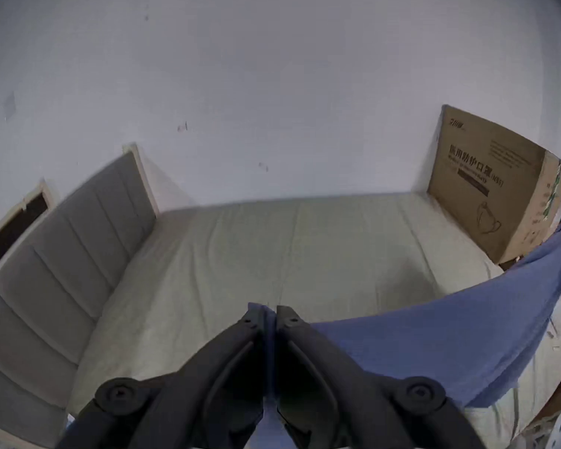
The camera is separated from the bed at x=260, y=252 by 0.710 meters.
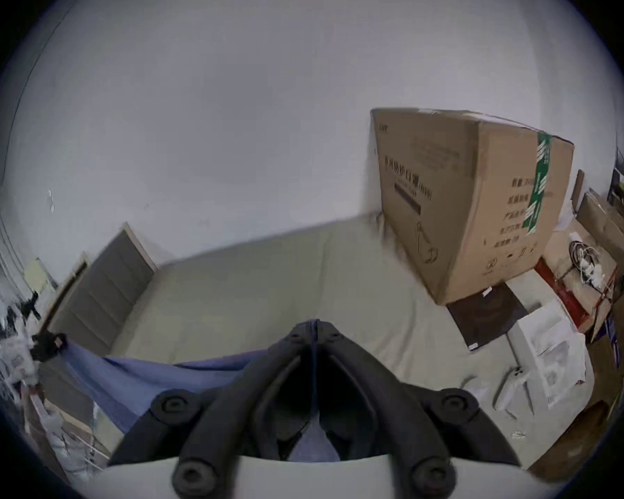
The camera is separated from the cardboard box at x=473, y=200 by 0.295 meters.
